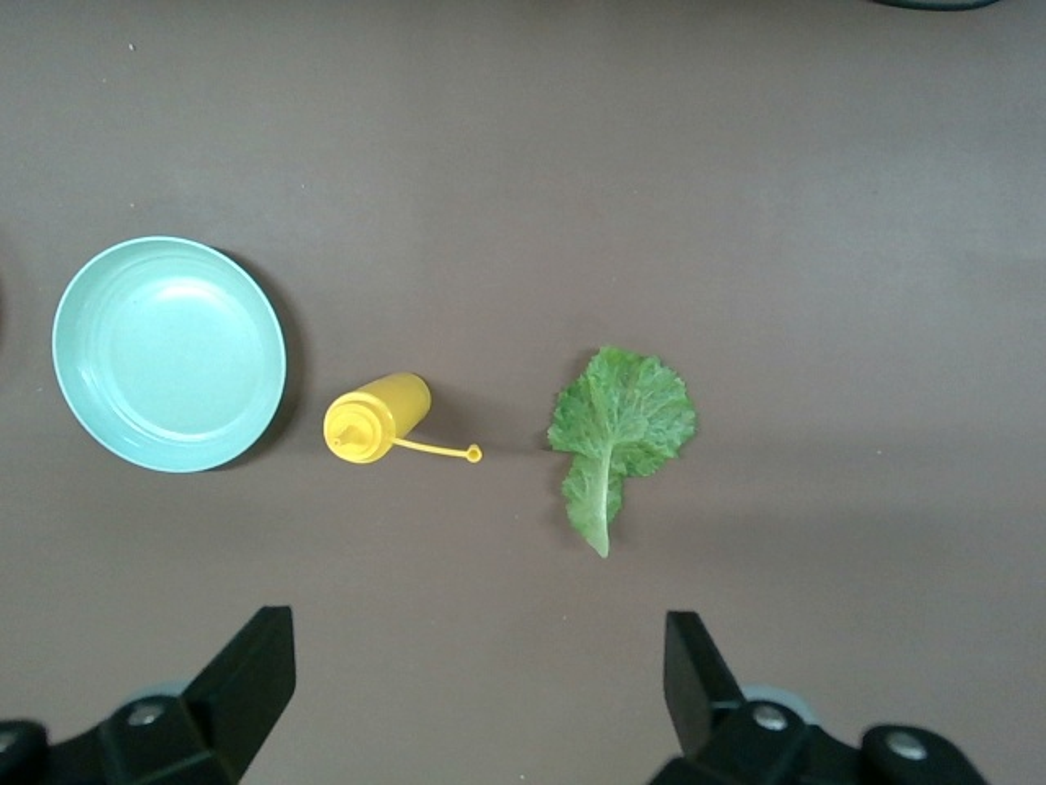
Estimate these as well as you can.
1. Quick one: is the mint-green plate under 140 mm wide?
No
